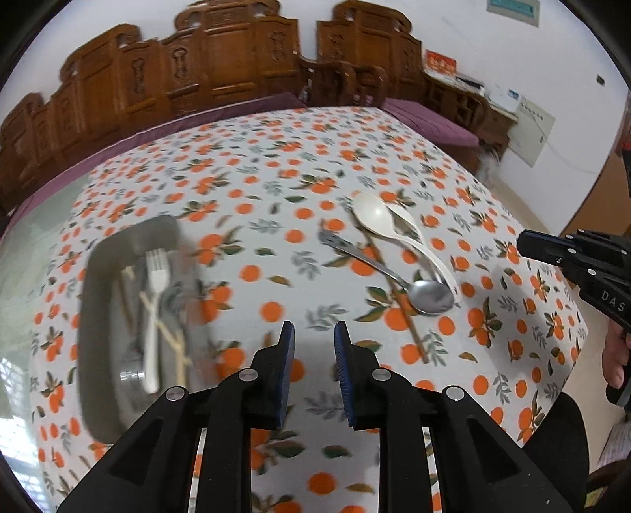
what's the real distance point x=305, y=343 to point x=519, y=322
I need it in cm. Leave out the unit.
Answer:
26.4
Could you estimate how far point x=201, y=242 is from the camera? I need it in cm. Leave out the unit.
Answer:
26.3
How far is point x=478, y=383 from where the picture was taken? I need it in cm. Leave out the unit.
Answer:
17.9
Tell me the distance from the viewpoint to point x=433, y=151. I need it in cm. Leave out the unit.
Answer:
46.1
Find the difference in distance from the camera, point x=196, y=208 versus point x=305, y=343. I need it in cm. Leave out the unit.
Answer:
9.7
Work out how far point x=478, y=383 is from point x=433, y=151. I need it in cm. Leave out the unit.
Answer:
48.6
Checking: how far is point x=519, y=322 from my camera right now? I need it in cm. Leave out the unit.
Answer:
21.8
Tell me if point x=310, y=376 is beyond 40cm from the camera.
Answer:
nope
